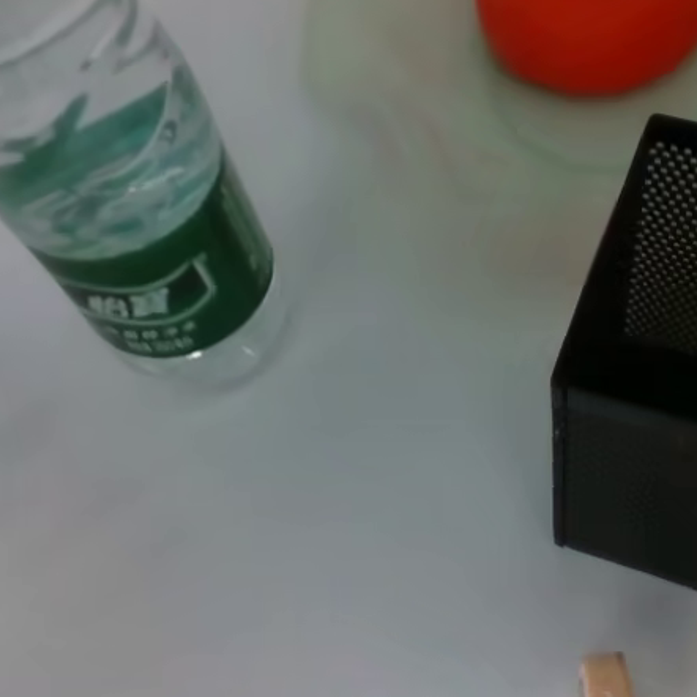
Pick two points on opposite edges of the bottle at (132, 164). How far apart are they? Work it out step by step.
Actual span ≈ 5.5 cm
Endpoints: (8, 224), (214, 126)
Span in the image = √((214 - 8)² + (224 - 126)²) = 228 px
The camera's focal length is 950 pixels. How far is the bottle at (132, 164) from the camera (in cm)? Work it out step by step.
Depth = focal length · actual span / span in the image = 950 · 5.5 / 228 = 22.9 cm
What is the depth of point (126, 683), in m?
0.269
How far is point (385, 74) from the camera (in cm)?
37.7
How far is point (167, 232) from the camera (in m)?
0.244
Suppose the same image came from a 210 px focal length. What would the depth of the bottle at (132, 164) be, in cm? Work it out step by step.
Depth = focal length · actual span / span in the image = 210 · 5.5 / 228 = 5.1 cm
